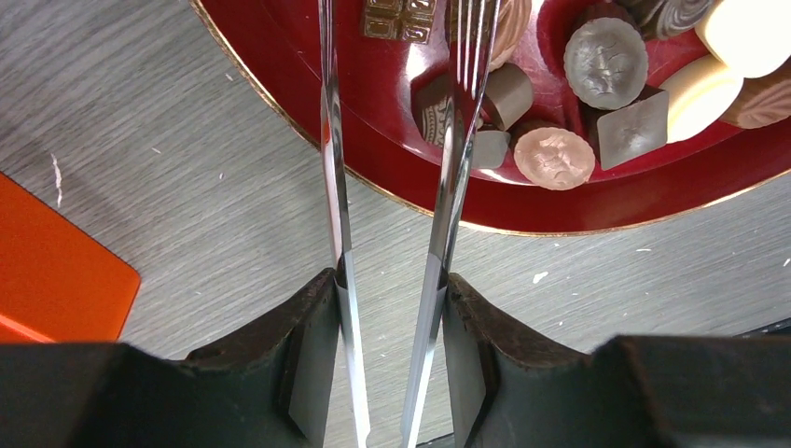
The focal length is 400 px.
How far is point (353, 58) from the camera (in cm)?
13.9
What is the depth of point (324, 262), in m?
0.209
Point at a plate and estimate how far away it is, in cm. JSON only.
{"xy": [707, 168], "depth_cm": 18.6}
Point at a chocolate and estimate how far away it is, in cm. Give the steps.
Location: (396, 19)
Edges: (362, 21), (432, 21)
Size in the image = 432 - 362 = 70 px
True size ~ 2.2 cm
Depth = focal length * true size / size in the image = 400 * 2.2 / 70 = 12.6 cm
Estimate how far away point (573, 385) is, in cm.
4.2
